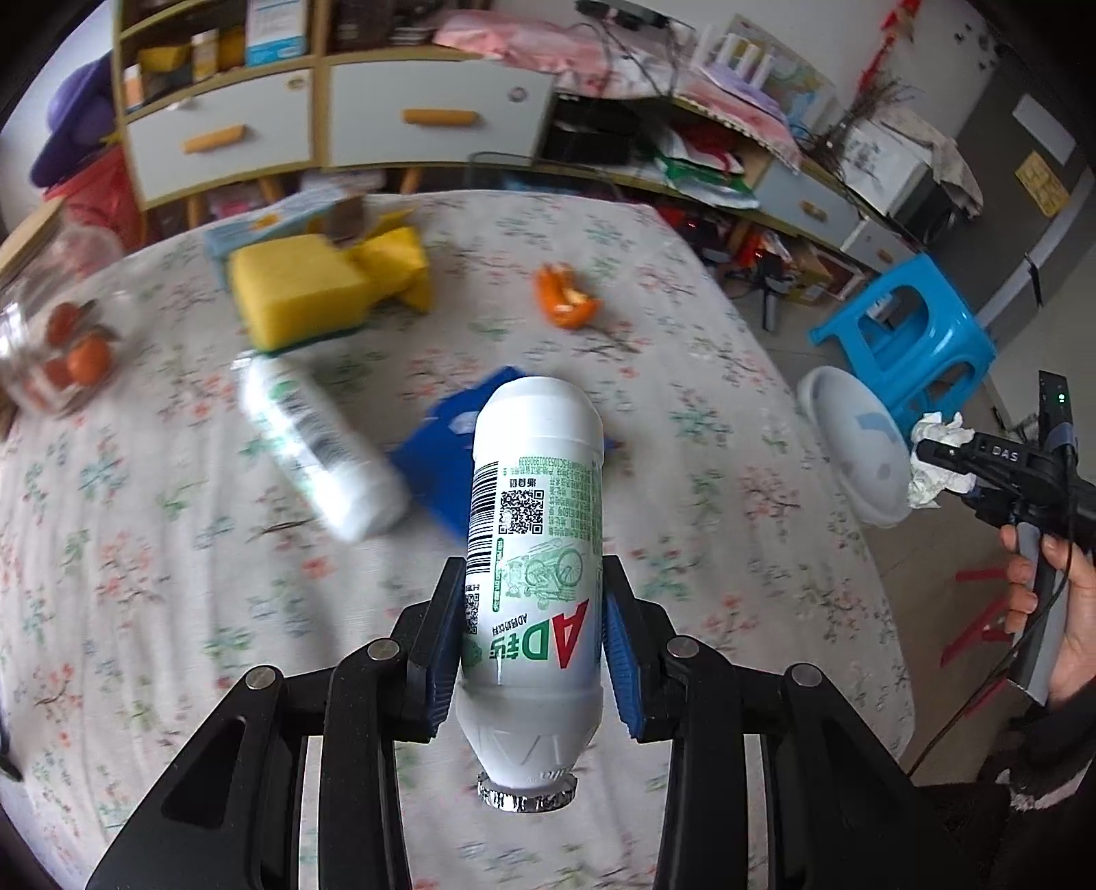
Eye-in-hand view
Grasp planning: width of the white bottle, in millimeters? 34
